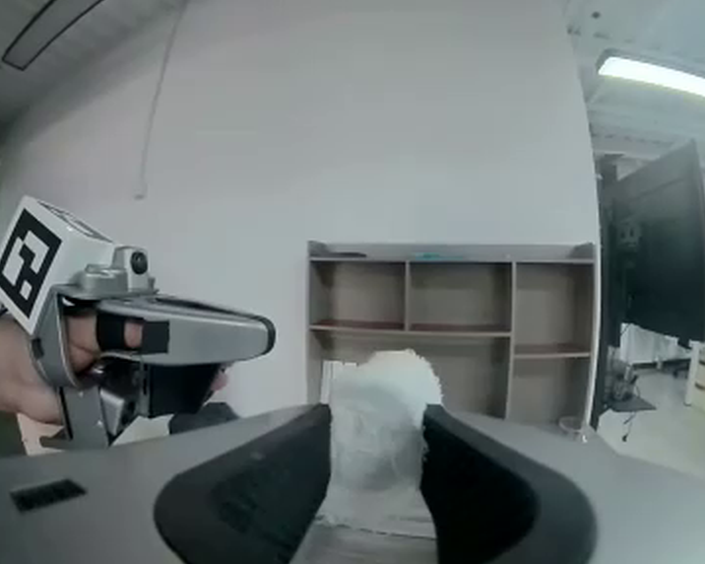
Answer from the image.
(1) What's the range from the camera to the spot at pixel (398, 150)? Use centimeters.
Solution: approx. 99.3 centimeters
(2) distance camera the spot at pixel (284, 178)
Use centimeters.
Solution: approx. 111.3 centimeters
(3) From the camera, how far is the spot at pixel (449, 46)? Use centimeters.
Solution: approx. 92.9 centimeters
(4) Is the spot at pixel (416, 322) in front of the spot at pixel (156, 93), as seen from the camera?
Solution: yes
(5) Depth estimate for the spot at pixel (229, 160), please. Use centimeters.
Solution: approx. 118.5 centimeters
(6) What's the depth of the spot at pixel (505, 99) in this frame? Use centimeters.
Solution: approx. 88.5 centimeters
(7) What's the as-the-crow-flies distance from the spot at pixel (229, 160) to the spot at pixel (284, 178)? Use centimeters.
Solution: approx. 29.6 centimeters
